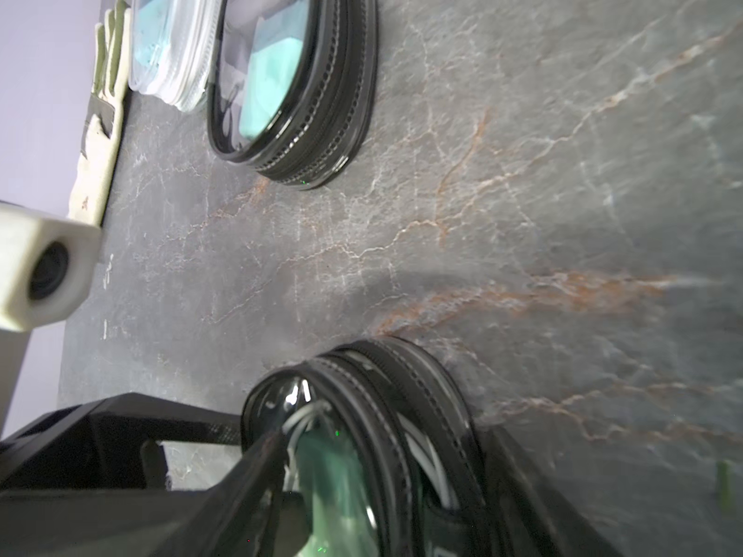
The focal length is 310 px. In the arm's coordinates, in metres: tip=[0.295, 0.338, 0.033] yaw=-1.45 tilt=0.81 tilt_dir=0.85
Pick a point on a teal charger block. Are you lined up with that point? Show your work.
Teal charger block: pixel (335, 482)
Spot straight below the gripper: (383, 448)
Offset right in the picture ≈ -0.011 m
Offset up in the picture ≈ -0.008 m
Picture right, in the arm's axes = (cos(yaw), sin(yaw)) = (cos(-1.45), sin(-1.45)) = (0.121, -0.993)
Picture up, in the arm's axes = (-sin(yaw), cos(yaw)) = (0.993, 0.121)
Move = offset right × picture right + offset up × picture up = -0.011 × (0.121, -0.993) + (-0.008) × (0.993, 0.121) = (-0.009, 0.010) m
New position = tip + move = (0.295, 0.338) + (-0.009, 0.010) = (0.286, 0.348) m
Length of the move = √((-0.009)² + 0.010²) = 0.013 m
Lined up (within 0.02 m)? 0.013 < 0.02, so yes
